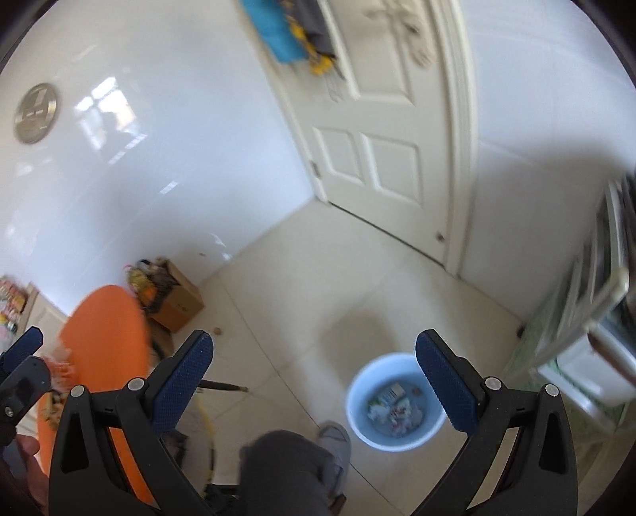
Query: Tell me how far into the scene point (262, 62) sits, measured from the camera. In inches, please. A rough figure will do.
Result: 34
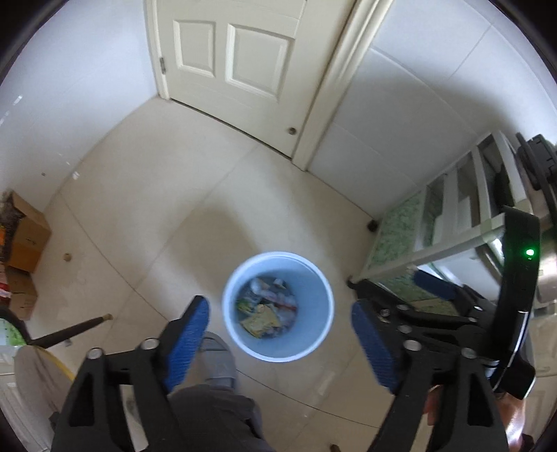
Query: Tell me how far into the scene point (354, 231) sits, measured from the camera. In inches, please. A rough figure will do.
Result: 34
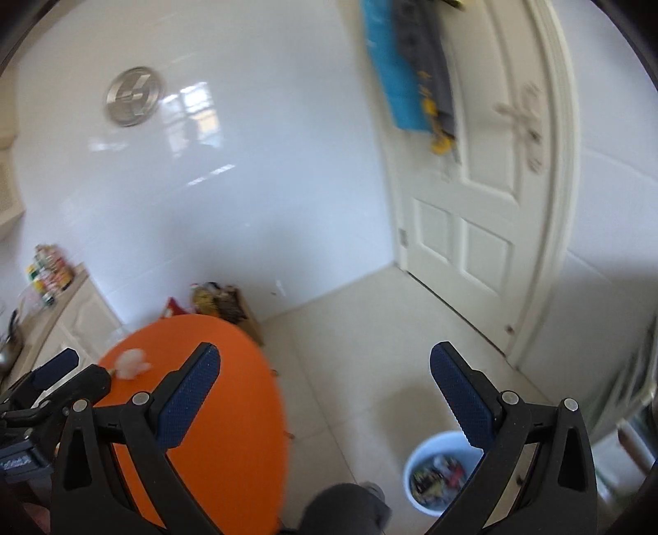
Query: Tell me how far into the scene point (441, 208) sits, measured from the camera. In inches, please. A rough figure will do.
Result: 36
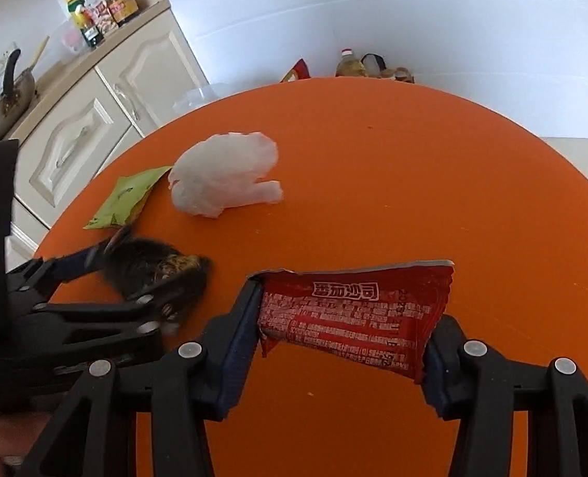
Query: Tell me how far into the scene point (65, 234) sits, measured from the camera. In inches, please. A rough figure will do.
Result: 11
